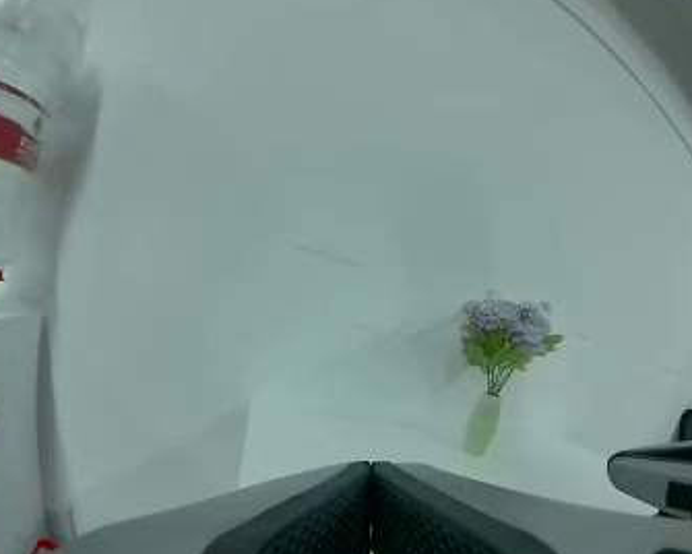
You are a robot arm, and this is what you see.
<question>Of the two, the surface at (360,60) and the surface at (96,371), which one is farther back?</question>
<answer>The surface at (360,60)</answer>
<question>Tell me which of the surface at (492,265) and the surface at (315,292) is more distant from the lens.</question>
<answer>The surface at (492,265)</answer>
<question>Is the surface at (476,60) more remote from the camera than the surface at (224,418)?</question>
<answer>Yes</answer>
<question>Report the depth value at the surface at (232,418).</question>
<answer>55.1cm</answer>
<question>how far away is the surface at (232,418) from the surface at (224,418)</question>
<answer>1.6cm</answer>
